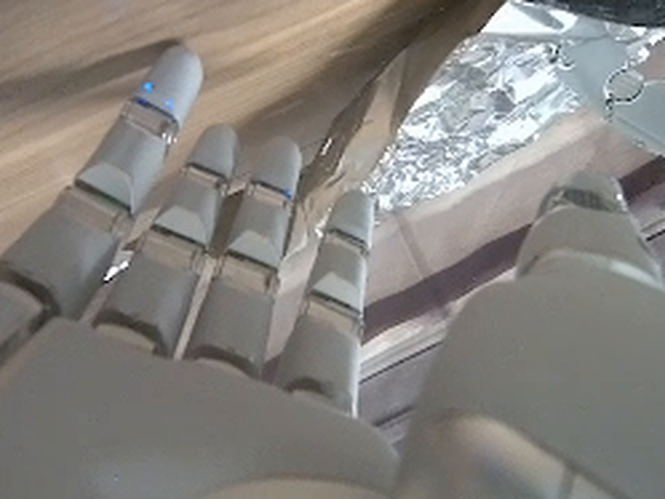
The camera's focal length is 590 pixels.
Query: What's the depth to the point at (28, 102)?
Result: 15.5 cm.
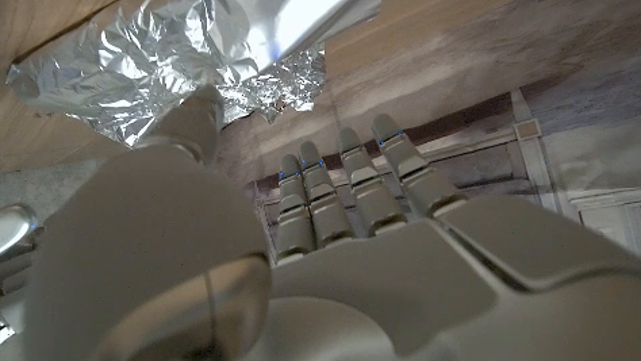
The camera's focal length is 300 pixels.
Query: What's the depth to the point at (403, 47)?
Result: 57.1 cm.
